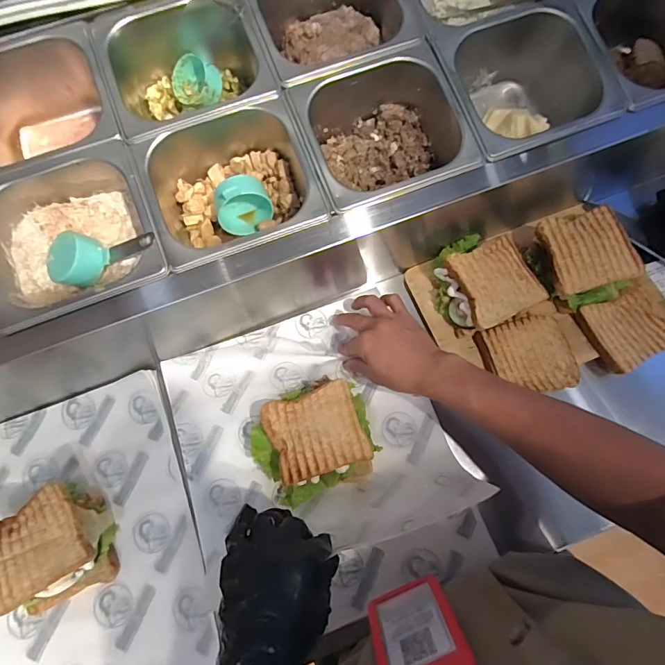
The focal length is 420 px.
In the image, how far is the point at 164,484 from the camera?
1.634 ft

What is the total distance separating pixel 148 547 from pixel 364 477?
0.258 meters

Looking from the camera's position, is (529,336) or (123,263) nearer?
(123,263)

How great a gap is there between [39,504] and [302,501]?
277 millimetres

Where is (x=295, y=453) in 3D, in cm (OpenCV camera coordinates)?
(-4.0, 13.0, 44.9)

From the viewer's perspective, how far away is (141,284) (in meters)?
0.419

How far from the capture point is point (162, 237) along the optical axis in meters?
0.425

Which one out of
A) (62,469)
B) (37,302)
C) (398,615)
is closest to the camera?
(398,615)

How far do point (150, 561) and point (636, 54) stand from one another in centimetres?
85.8

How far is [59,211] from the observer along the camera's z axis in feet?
1.550

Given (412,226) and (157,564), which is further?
(412,226)

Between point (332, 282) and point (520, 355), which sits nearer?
point (520, 355)

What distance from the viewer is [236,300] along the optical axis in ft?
1.834

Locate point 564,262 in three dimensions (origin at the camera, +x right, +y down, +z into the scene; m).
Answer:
(0.280, -0.084, 0.506)

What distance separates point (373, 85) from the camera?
1.678 ft

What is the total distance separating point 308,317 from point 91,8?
433mm

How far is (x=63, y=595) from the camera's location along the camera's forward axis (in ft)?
1.503

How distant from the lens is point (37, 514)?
442 mm

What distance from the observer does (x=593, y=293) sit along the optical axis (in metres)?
0.528

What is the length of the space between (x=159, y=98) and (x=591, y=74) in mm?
522

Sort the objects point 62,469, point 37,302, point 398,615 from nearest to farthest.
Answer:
point 398,615 → point 37,302 → point 62,469

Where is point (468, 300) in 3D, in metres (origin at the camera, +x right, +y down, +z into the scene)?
(0.164, -0.039, 0.507)

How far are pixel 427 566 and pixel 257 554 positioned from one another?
0.217 m
